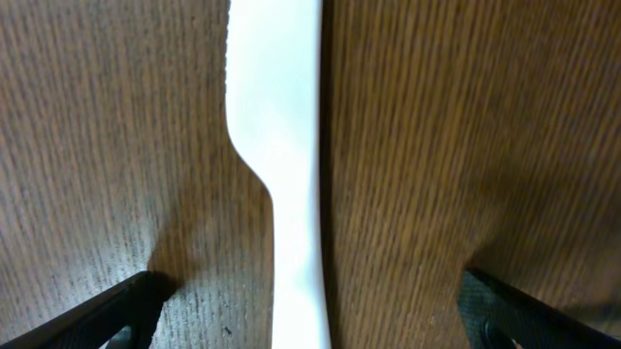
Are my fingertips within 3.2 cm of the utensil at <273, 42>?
no
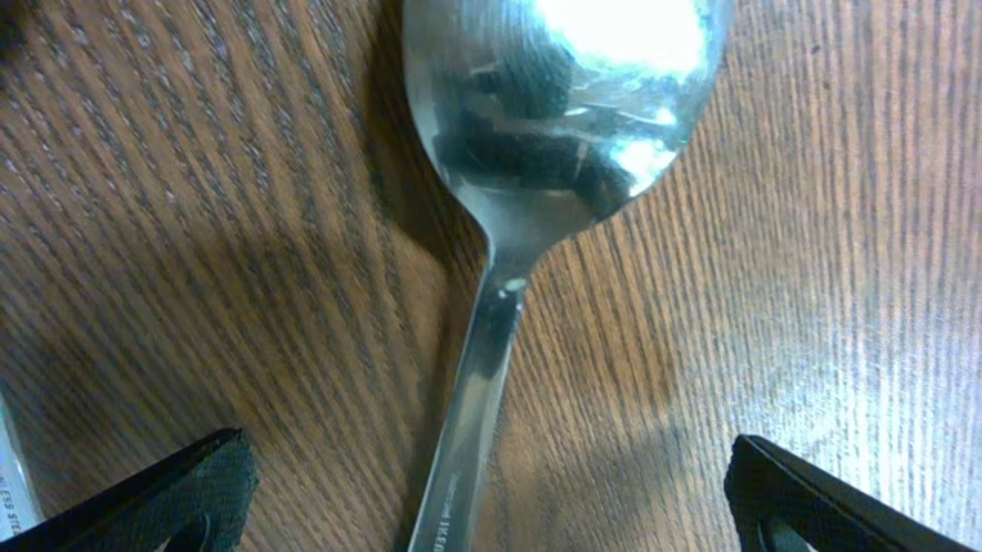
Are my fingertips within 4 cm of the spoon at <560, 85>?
no
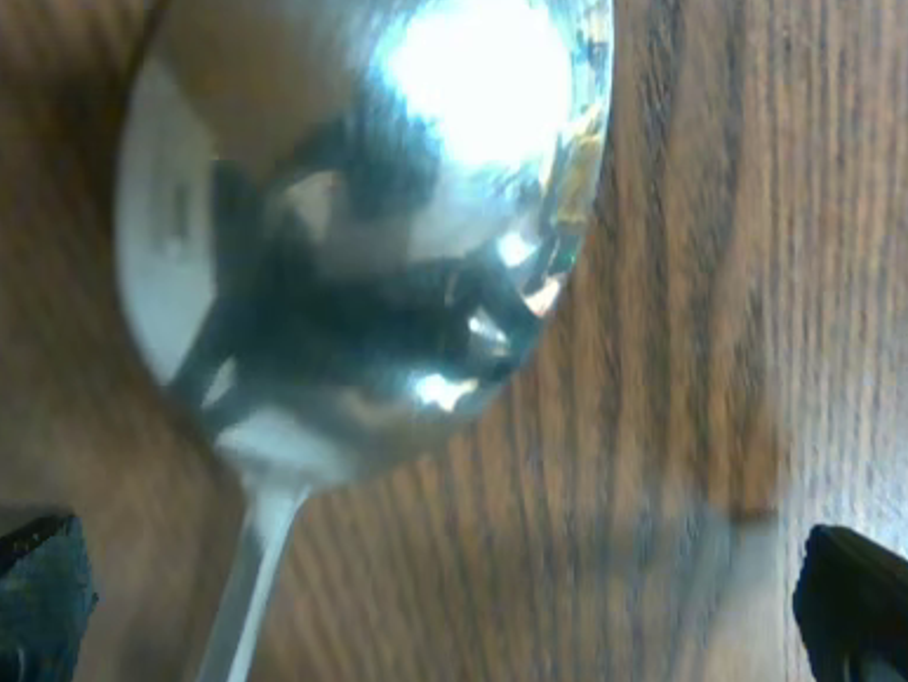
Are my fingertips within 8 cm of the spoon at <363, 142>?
yes
